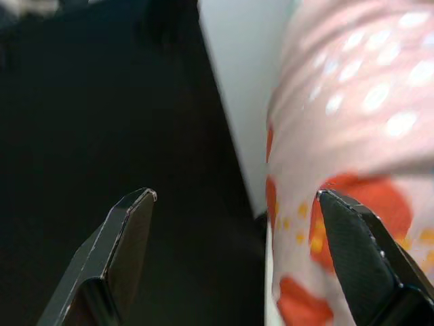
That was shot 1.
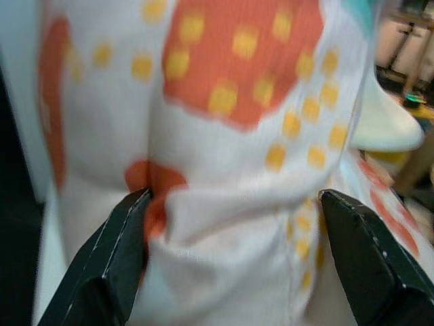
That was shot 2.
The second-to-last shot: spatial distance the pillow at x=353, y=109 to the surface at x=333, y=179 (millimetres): 39
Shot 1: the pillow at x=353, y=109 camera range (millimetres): 145
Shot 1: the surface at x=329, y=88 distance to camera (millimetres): 164
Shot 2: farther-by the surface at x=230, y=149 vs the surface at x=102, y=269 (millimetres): 21
